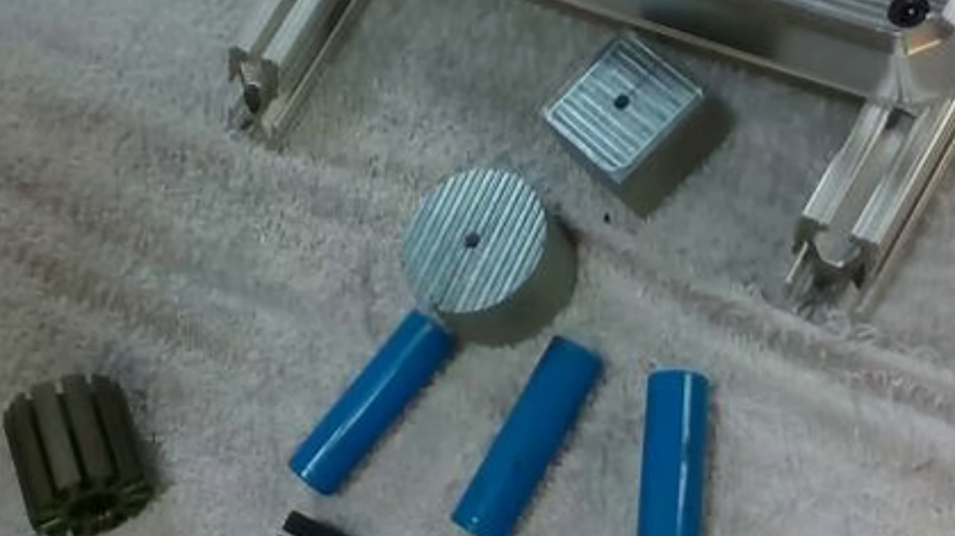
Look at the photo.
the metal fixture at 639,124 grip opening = 4.6 centimeters
